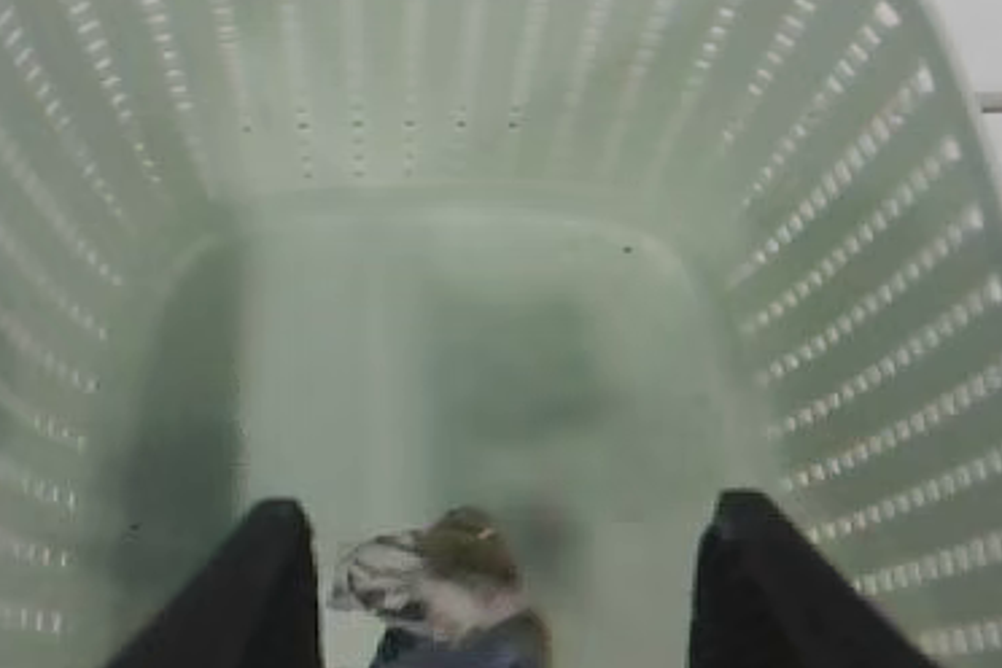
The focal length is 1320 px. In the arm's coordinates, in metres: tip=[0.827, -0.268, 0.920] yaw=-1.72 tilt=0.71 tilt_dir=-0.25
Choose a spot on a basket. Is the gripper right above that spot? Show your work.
Basket: pixel (459, 65)
Going straight down, the gripper lands at: (427, 583)
Gap right in the picture ~ 0.003 m
Gap up in the picture ~ 0.089 m
Picture right, in the arm's axes = (cos(yaw), sin(yaw)) = (cos(-1.72), sin(-1.72)) = (-0.149, -0.989)
Picture up, in the arm's axes = (-sin(yaw), cos(yaw)) = (0.989, -0.149)
Move = gap right * picture right + gap up * picture up = 0.003 * (-0.149, -0.989) + 0.089 * (0.989, -0.149) = (0.088, -0.016) m
Goal = tip + move = (0.827, -0.268) + (0.088, -0.016) = (0.915, -0.284) m
Length of the move = sqrt(0.088**2 + (-0.016)**2) = 0.089 m
Lined up (within 0.02 m)? 0.089 >= 0.02, so no
